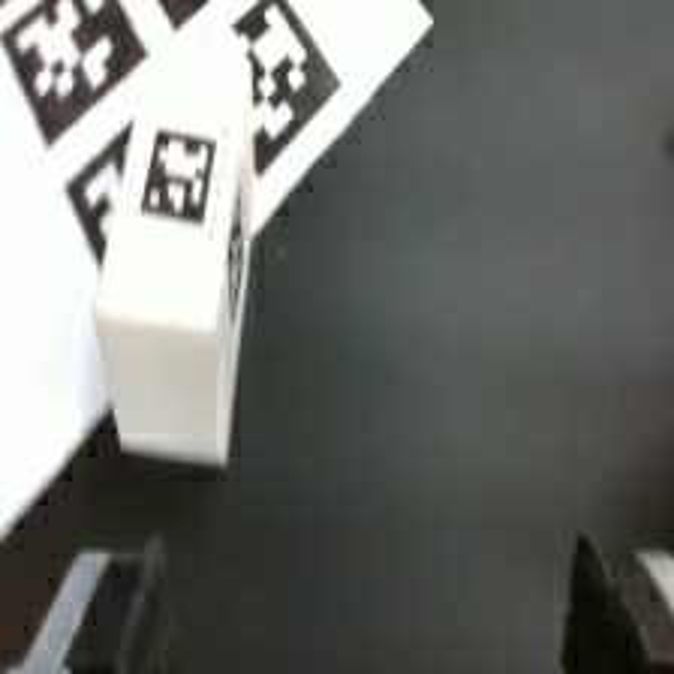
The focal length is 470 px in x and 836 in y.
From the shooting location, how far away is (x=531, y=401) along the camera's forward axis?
176mm

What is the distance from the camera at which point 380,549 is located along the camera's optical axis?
0.516 ft

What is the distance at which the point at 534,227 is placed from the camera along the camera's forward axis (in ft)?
0.654

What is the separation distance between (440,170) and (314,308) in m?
0.067

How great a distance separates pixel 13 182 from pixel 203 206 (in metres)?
0.097

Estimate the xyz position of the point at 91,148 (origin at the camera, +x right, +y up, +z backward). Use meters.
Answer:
(-0.104, 0.043, -0.198)

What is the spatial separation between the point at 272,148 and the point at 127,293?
3.18 inches

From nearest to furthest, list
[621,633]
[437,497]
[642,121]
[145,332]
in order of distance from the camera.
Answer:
[621,633] → [145,332] → [437,497] → [642,121]

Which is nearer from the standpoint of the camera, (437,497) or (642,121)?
(437,497)

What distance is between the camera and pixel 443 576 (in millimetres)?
156

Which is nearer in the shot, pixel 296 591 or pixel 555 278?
pixel 296 591

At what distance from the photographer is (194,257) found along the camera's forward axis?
14.5 cm

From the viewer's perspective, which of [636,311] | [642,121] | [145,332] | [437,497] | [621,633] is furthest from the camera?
[642,121]

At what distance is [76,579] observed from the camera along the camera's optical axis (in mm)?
75

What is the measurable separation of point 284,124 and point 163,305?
8.7 centimetres

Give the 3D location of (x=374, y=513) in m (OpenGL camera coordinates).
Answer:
(0.011, -0.034, -0.161)

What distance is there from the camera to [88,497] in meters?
0.157

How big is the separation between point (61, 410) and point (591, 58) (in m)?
0.244

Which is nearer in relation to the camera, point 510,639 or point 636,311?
point 510,639

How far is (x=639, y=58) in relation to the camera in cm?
23.3

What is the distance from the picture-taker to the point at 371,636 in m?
0.149

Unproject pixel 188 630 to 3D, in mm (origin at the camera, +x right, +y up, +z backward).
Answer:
(-47, -52, -147)

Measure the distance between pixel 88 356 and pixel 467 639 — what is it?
14.1 cm
